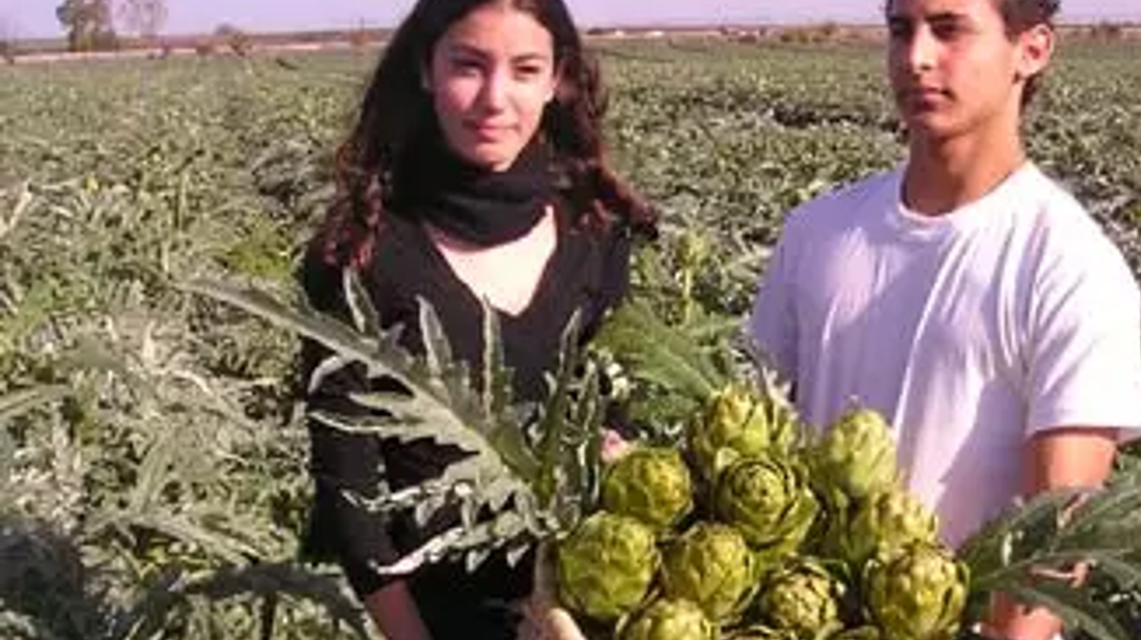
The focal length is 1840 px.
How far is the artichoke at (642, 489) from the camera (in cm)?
202.7
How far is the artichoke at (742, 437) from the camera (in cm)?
207.4
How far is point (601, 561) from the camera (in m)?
1.975
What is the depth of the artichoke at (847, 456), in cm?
206.6
